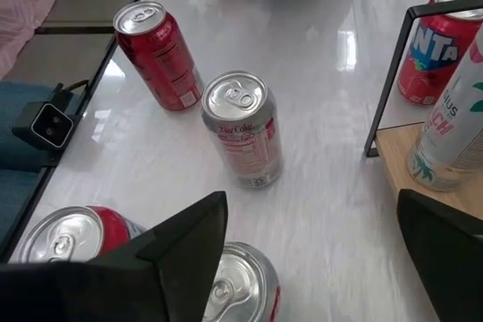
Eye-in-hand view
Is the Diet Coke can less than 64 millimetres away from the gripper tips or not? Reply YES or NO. NO
